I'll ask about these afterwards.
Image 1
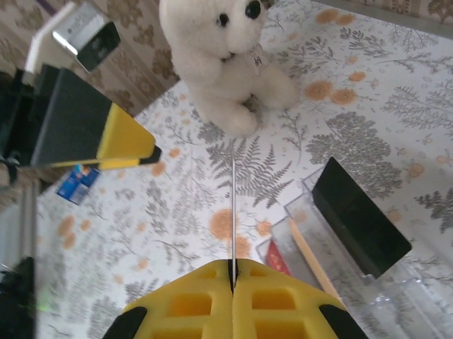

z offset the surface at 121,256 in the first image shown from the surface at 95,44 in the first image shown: 19.1 cm
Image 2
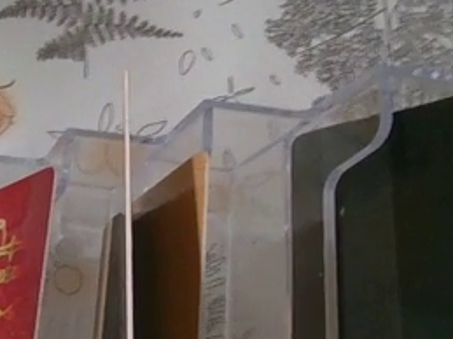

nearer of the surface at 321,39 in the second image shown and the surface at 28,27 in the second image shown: The surface at 28,27 in the second image shown
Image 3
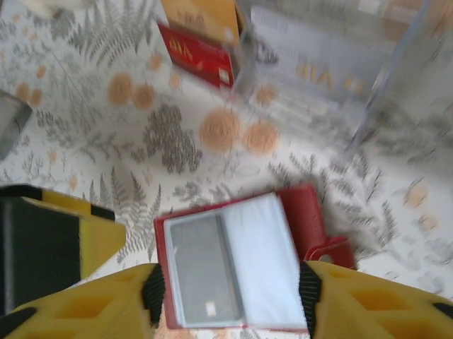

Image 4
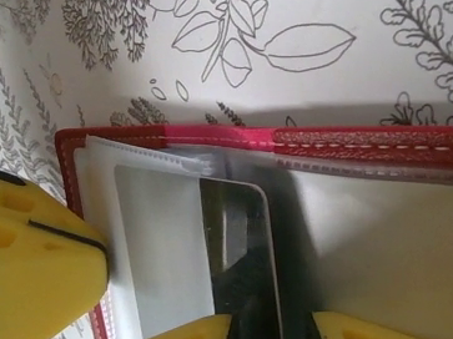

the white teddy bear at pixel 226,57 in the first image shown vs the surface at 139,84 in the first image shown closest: The white teddy bear at pixel 226,57 in the first image shown
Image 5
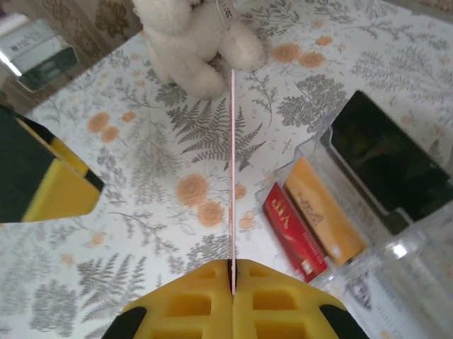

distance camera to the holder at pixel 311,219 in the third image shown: 19.4 cm
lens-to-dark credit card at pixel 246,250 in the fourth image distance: 9.8 cm
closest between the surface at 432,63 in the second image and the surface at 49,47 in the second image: The surface at 49,47 in the second image
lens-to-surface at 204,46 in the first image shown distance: 31.6 cm
